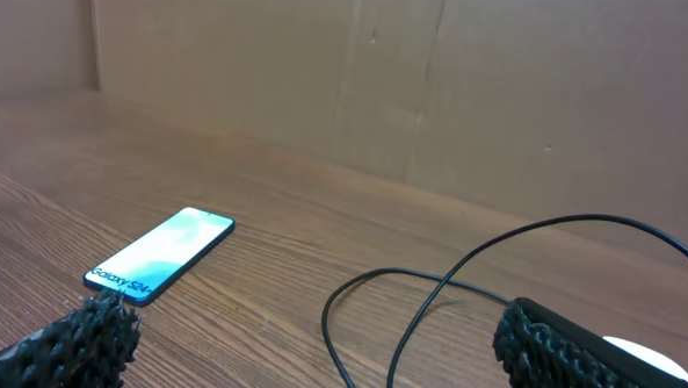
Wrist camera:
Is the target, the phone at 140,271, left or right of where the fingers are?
left
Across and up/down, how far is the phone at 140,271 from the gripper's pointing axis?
left by 7.3 inches, down by 6.6 inches
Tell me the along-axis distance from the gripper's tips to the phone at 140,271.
around 8.9 inches
